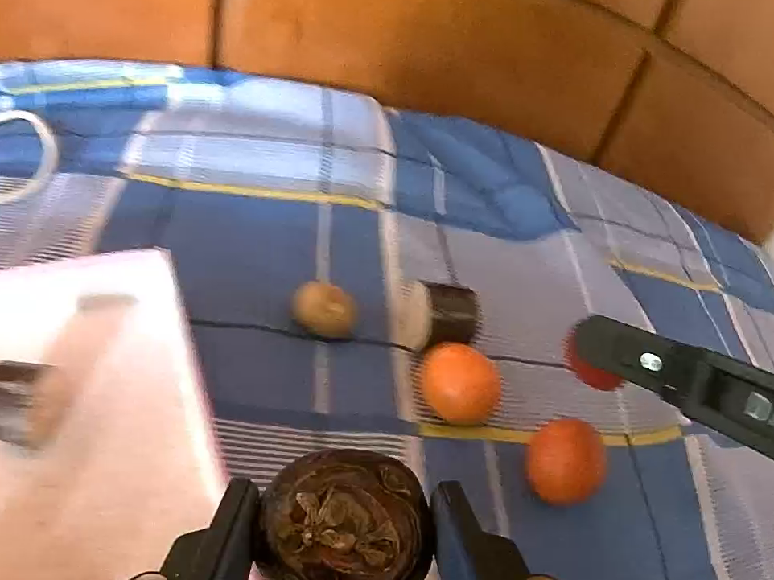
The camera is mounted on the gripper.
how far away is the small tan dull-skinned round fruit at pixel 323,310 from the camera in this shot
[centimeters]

23 cm

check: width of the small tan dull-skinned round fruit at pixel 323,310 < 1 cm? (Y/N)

N

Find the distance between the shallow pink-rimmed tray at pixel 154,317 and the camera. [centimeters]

22 cm

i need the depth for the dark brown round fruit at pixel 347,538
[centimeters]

11 cm

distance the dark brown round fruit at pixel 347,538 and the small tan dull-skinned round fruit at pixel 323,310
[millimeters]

136 mm

